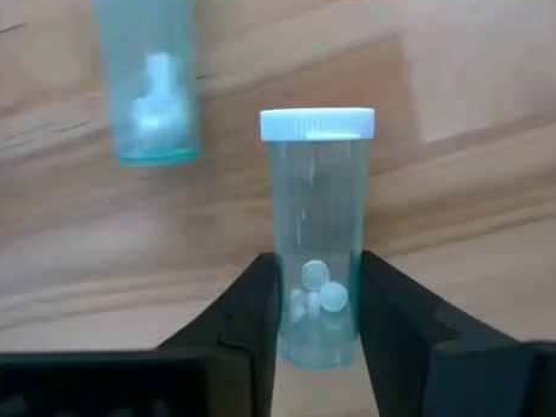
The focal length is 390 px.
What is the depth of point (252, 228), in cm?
12.7
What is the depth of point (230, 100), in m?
0.120
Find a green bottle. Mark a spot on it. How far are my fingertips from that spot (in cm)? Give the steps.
Where the fingertips would meet: pixel (319, 267), depth ~ 10.9 cm
Green bottle: pixel (315, 251), depth ~ 9.6 cm
Ahead = object depth - fingertip depth = 9.6 - 10.9 = -1.3 cm
Right of the fingertips ~ -0.2 cm
Down from the fingertips ~ -0.6 cm
Total distance = sqrt(ahead**2 + right**2 + down**2) = sqrt((-1.3)**2 + (-0.2)**2 + (-0.6)**2) = 1.4 cm
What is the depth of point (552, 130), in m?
0.110
